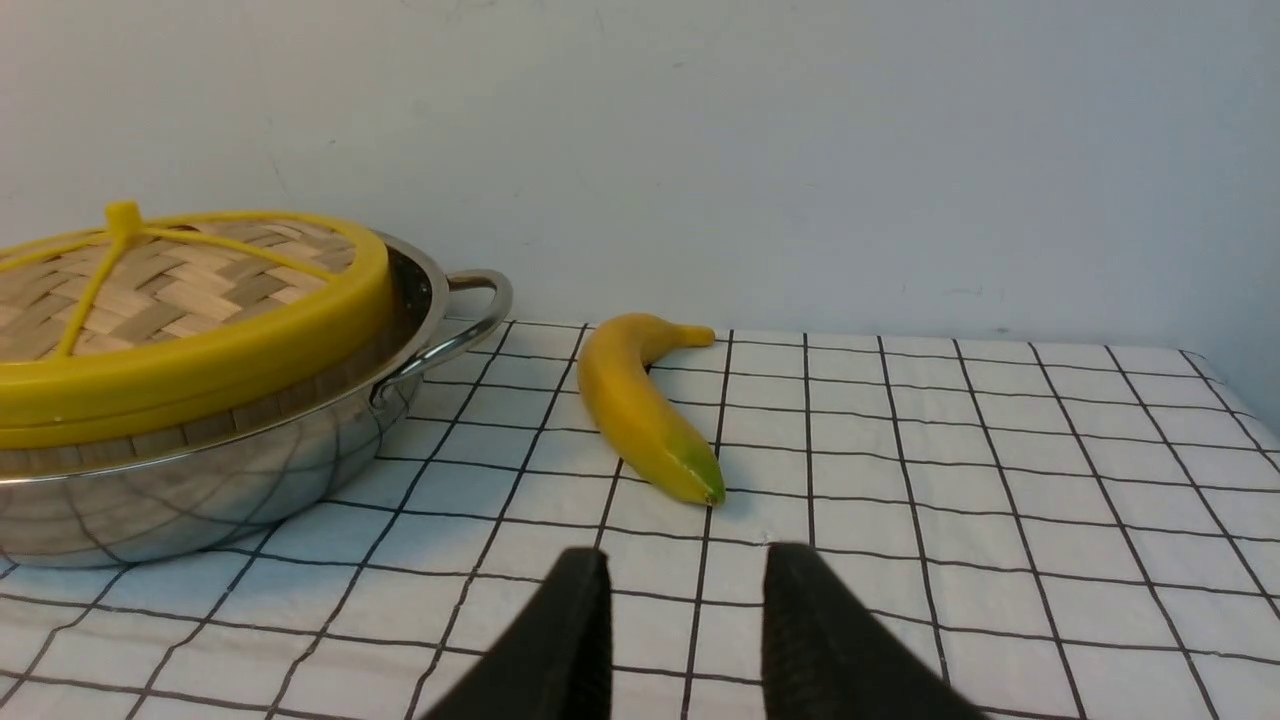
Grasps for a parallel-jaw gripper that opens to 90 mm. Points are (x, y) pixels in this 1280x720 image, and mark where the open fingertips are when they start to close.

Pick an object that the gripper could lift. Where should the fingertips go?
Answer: [[601, 483], [676, 403]]

